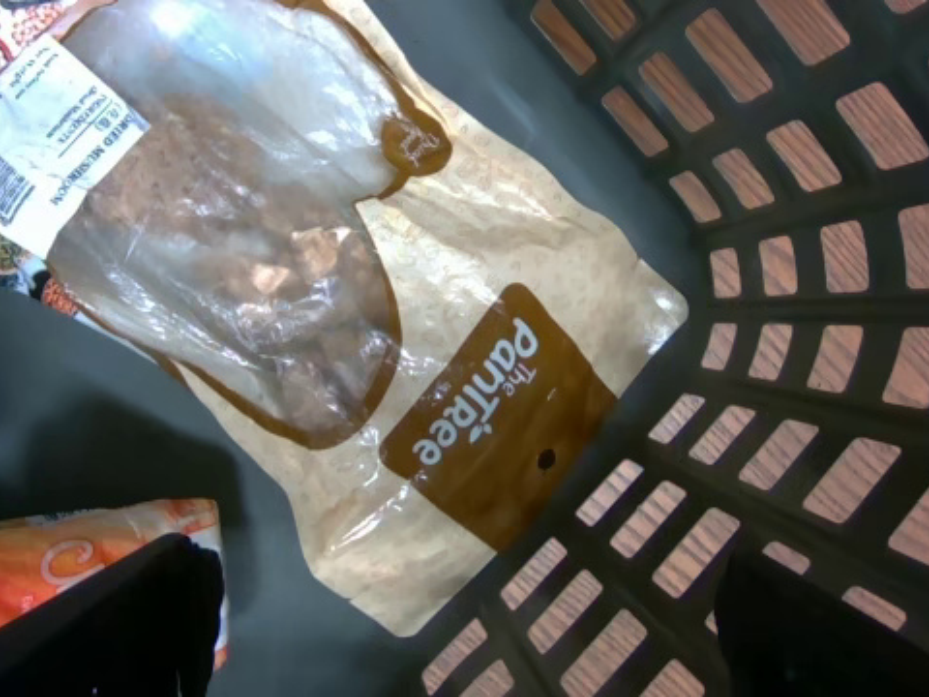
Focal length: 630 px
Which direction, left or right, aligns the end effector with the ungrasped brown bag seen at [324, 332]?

left

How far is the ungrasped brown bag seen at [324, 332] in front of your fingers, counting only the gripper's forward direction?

9.4 cm

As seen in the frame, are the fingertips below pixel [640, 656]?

no

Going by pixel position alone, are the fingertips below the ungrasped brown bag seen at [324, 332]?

yes

